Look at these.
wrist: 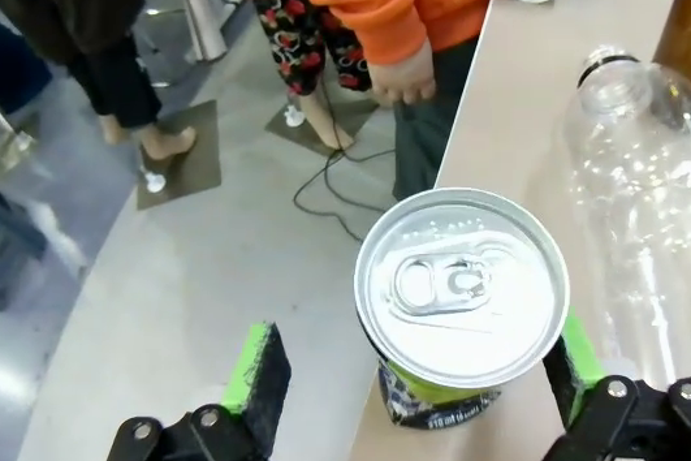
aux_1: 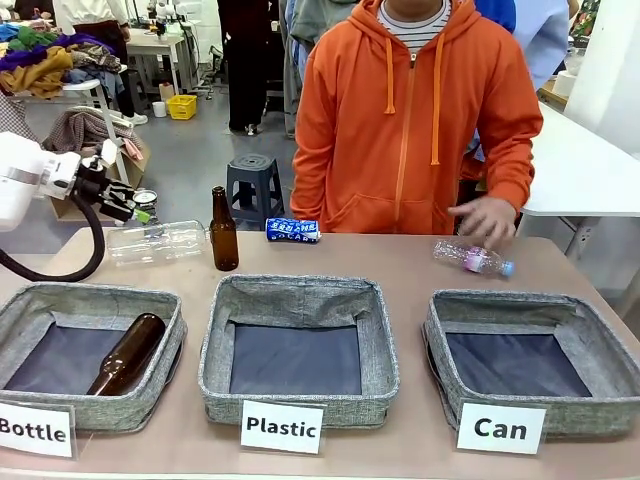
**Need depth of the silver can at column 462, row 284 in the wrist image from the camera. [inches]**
4.3 inches.

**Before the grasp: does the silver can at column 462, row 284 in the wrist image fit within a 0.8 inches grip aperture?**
No.

